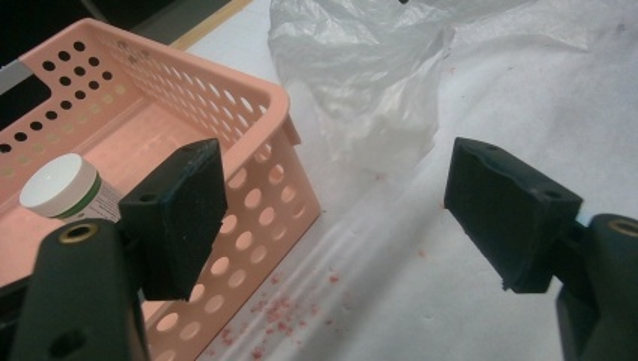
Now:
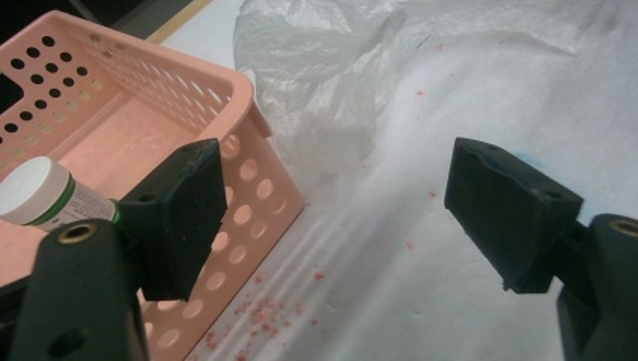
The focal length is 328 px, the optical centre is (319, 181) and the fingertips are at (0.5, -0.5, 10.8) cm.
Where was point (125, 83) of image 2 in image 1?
[148, 88]
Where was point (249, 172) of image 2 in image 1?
[276, 177]
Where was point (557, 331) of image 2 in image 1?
[557, 332]
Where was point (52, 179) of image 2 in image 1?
[82, 175]
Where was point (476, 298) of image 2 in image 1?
[484, 304]
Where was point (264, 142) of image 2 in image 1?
[291, 149]
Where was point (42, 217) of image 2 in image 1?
[70, 211]
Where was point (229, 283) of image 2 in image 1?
[248, 281]
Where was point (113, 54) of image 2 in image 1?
[138, 60]
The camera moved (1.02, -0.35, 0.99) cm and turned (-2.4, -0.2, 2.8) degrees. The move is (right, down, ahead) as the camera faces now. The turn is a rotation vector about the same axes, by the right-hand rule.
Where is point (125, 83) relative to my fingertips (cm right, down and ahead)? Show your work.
In image 1: (148, 88)
Lens distortion: small
Without the rotation = (148, 88) rotated by (2.4, 0.2, -2.8) degrees = (143, 82)
Disparity in x = 143 - 125 = 18 px
Pixels from centre = 143 - 319 = -176 px
Depth = (focal length * move right - pixels from centre * move ahead) / disparity = (328 * 1.02 - (-176) * 0.99) / 18 = (334.56 - (-174.24)) / 18 = 508.8 / 18 = 28.3 cm
Right of the camera: about -16.9 cm
Down from the camera: about -8.5 cm
From the fingertips = (right, down, depth) - fingertips = (-16.9, -8.5, 28.3) - (0.5, -0.5, 10.8) = (-17.4, -8.0, 17.5) cm
Between the fingers? no
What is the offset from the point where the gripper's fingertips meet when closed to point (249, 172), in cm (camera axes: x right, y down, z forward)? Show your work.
In image 1: (276, 177)
Lens distortion: small
Without the rotation = (276, 177) rotated by (2.4, 0.2, -2.8) degrees = (277, 165)
Disparity in x = 277 - 249 = 28 px
Pixels from centre = 277 - 319 = -42 px
Depth = (focal length * move right - pixels from centre * move ahead) / disparity = (328 * 1.02 - (-42) * 0.99) / 28 = (334.56 - (-41.58)) / 28 = 376.14 / 28 = 13.4 cm
Right of the camera = (x - centre x) * depth / focal length = (249 - 319) * 13.4 / 328 = -2.9 cm
Down from the camera = (y - centre y) * depth / focal length = (172 - 181) * 13.4 / 328 = -0.4 cm
From the fingertips = (right, down, depth) - fingertips = (-2.9, -0.4, 13.4) - (0.5, -0.5, 10.8) = (-3.4, 0.1, 2.6) cm
Between the fingers? no
